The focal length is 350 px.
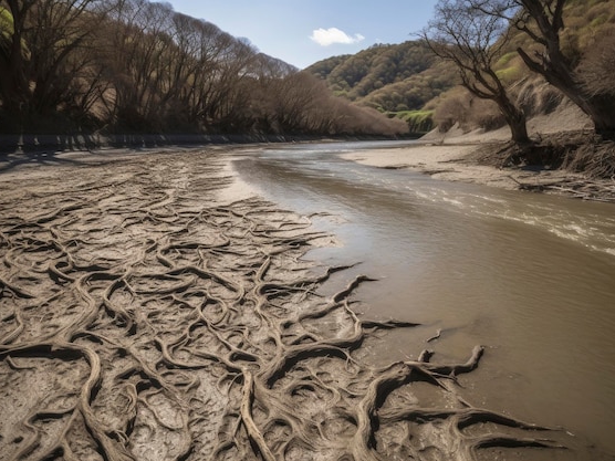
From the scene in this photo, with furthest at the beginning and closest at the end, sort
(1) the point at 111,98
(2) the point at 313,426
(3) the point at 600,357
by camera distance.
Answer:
(1) the point at 111,98 > (3) the point at 600,357 > (2) the point at 313,426

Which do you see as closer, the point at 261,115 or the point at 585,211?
the point at 585,211

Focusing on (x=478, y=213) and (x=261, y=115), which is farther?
(x=261, y=115)

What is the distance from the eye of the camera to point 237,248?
19.9ft

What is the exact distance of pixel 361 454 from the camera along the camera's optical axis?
2.17 meters

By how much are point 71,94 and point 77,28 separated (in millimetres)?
6560

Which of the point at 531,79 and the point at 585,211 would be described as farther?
the point at 531,79

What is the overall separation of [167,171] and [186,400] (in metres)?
13.9

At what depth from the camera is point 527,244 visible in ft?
21.6

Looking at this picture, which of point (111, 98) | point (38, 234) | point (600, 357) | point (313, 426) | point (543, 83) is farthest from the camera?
point (111, 98)

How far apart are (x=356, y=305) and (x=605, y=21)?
34.3m

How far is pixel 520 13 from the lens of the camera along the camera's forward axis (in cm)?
1618

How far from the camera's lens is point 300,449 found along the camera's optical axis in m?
2.27

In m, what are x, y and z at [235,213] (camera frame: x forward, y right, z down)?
(8.21, -1.71, -0.39)

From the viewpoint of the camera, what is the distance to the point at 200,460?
2140 millimetres

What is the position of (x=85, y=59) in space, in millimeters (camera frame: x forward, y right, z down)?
(24936, -16084, -12413)

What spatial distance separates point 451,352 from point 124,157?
21.0 m

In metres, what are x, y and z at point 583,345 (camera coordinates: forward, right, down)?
(3.41, 2.59, 1.08)

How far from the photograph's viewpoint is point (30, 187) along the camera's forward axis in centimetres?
973

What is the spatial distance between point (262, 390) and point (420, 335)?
5.60 ft

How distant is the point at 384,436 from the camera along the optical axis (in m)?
2.41

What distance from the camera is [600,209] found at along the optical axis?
369 inches

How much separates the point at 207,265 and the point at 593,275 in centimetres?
554
